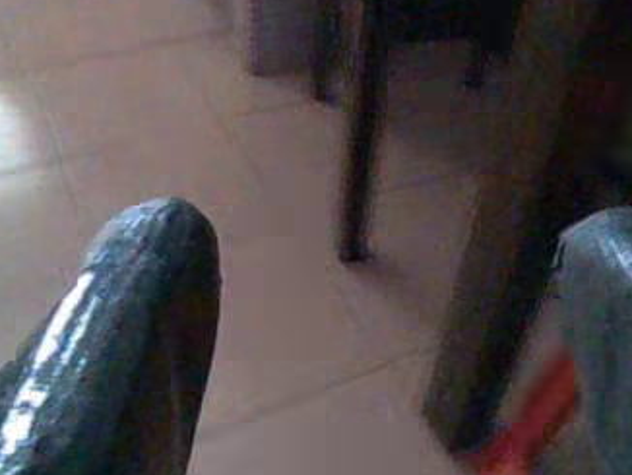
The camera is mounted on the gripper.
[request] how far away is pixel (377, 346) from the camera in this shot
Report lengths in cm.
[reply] 92.4 centimeters
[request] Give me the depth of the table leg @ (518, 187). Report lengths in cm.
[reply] 58.5 centimeters
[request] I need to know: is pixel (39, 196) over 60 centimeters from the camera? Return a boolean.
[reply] true
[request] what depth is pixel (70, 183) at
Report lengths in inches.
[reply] 42.0 inches
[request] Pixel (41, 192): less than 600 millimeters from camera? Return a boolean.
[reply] false
